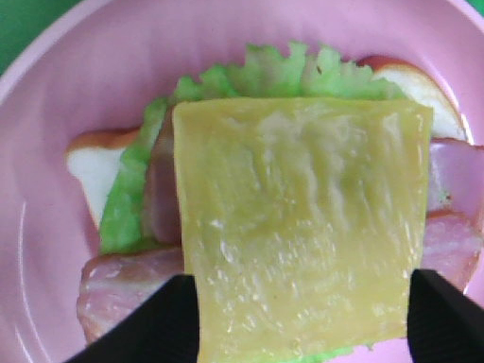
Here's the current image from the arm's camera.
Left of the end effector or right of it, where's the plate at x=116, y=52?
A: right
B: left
B
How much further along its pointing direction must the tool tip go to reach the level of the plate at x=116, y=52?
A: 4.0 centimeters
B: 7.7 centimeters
A
